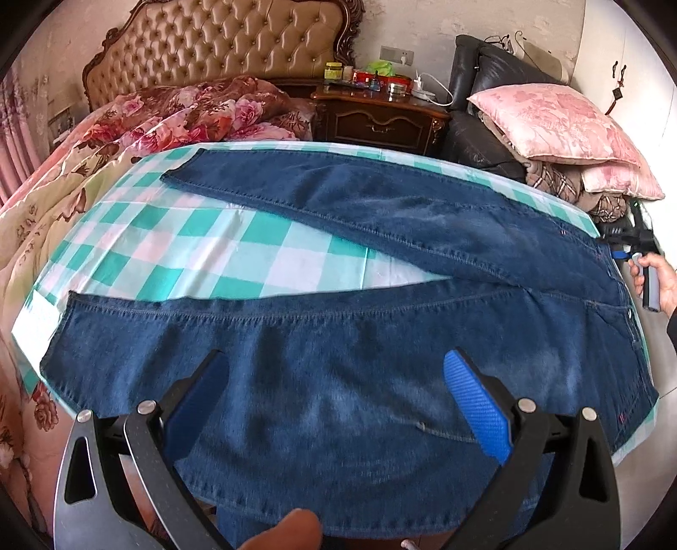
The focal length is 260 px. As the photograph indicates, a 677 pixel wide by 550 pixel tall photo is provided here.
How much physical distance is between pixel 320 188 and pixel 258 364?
26.2cm

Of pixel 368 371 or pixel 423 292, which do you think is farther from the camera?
pixel 423 292

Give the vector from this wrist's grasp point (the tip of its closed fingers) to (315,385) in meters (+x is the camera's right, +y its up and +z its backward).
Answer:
(-0.017, -0.052, -0.070)

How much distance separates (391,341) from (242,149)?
475 millimetres

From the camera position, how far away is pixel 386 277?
278mm

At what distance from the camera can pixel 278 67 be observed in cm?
102.2

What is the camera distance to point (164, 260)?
0.976 feet

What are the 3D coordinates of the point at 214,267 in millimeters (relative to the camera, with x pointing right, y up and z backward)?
(-148, 13, -290)

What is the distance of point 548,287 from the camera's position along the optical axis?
0.256 metres

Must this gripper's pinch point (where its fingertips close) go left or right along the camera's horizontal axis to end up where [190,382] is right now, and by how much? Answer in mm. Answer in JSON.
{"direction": "left", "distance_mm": 53}

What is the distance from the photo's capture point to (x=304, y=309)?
0.244 m

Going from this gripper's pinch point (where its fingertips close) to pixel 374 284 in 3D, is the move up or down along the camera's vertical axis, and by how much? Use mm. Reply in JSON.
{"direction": "up", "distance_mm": 29}

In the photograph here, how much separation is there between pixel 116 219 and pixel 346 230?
0.420 m

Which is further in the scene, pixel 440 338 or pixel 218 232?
pixel 218 232

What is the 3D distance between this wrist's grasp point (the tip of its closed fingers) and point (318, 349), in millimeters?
94

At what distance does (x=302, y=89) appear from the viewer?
1.119 m

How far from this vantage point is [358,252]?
304 millimetres

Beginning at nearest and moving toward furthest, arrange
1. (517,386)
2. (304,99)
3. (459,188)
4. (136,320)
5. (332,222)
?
(517,386)
(136,320)
(332,222)
(459,188)
(304,99)

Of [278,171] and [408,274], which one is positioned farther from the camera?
[278,171]

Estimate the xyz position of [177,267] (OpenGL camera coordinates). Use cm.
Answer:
(-20.5, 1.4, -29.0)

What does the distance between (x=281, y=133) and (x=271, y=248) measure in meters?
0.734

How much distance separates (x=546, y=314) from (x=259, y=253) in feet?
1.174

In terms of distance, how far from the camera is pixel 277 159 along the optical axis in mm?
433

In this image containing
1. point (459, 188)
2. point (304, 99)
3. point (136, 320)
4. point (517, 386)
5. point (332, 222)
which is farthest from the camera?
point (304, 99)

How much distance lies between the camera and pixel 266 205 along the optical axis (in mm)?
347

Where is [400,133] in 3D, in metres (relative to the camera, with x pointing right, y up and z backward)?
(0.264, 0.605, -0.948)

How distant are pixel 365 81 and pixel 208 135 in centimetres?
75.7
